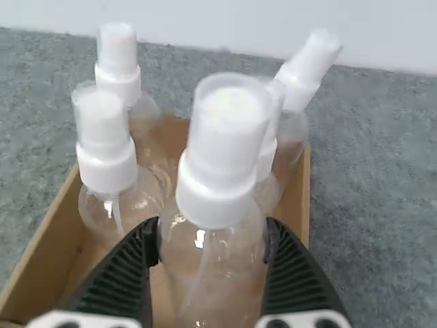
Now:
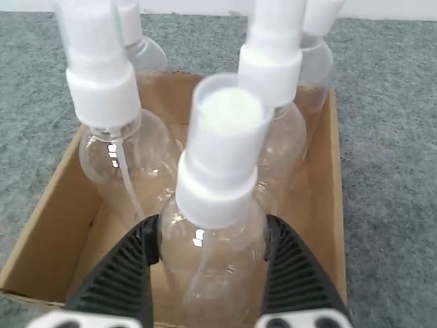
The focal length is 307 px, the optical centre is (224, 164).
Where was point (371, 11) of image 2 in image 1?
[350, 59]
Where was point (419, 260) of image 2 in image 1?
[374, 298]
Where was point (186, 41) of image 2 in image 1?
[178, 73]
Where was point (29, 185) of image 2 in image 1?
[21, 208]
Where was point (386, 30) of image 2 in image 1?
[363, 78]
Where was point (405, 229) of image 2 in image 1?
[365, 270]
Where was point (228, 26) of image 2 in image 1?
[220, 62]
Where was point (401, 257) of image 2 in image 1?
[359, 295]
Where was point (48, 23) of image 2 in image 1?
[45, 44]
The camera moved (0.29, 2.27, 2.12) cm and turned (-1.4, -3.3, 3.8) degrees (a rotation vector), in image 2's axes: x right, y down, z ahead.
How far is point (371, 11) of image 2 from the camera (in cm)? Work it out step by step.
In image 1: (350, 59)
Lens distortion: small
Without the rotation = (350, 59) rotated by (1.4, 3.3, -3.8) degrees = (365, 39)
Shift in y = 39 − 11 = 28 px
Pixels from centre = 39 − 164 = -125 px
Depth = (focal length × move down − pixels from centre × move ahead) / shift = (307 × 2.27 − (-125) × 2.12) / 28 = (696.89 − (-265)) / 28 = 961.89 / 28 = 34.4 cm
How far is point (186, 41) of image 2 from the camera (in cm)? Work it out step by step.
In image 1: (178, 73)
Lens distortion: small
Without the rotation = (178, 73) rotated by (1.4, 3.3, -3.8) degrees = (189, 68)
Shift in y = 68 − 41 = 27 px
Pixels from centre = 68 − 164 = -96 px
Depth = (focal length × move down − pixels from centre × move ahead) / shift = (307 × 2.27 − (-96) × 2.12) / 27 = (696.89 − (-203.52)) / 27 = 900.41 / 27 = 33.3 cm
